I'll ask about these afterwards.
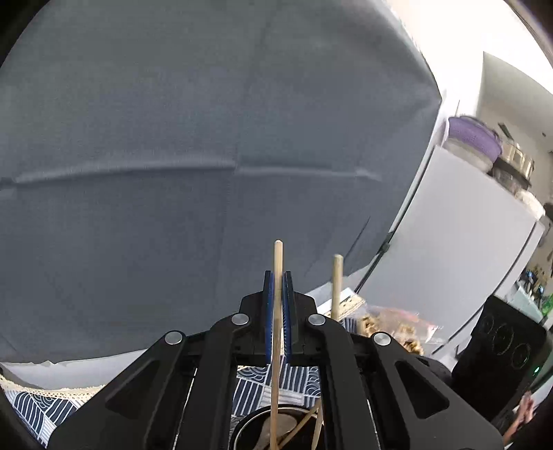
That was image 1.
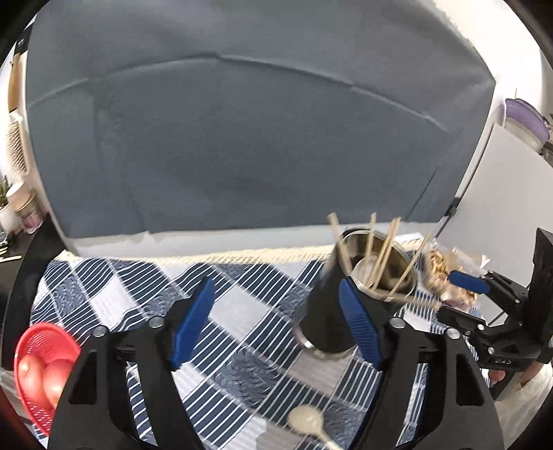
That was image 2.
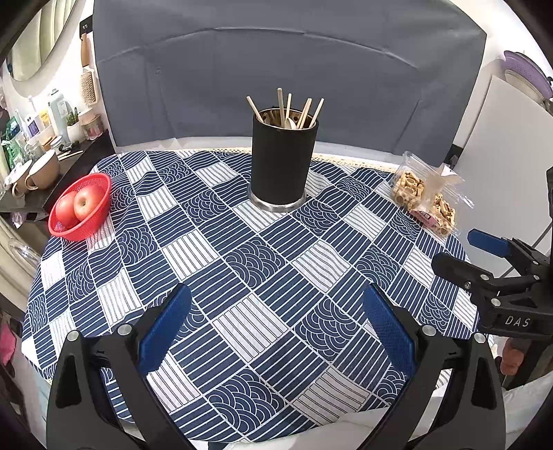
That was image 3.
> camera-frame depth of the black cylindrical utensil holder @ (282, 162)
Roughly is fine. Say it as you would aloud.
thirty-two centimetres
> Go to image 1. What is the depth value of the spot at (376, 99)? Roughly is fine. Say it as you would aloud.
twenty-six centimetres
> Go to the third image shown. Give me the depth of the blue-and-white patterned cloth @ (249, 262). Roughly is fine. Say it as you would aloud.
thirty-two centimetres
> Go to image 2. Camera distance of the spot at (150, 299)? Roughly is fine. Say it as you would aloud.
twenty-eight centimetres
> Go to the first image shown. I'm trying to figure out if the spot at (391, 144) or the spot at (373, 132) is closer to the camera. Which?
the spot at (373, 132)
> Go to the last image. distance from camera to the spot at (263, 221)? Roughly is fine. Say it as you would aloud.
thirty-eight centimetres
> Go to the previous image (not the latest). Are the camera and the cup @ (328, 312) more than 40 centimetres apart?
no
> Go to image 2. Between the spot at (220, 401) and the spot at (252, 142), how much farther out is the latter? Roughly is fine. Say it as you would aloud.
twelve centimetres
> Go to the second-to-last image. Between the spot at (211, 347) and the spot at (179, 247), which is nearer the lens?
the spot at (211, 347)
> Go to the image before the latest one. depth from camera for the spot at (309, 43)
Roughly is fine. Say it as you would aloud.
twenty-two centimetres
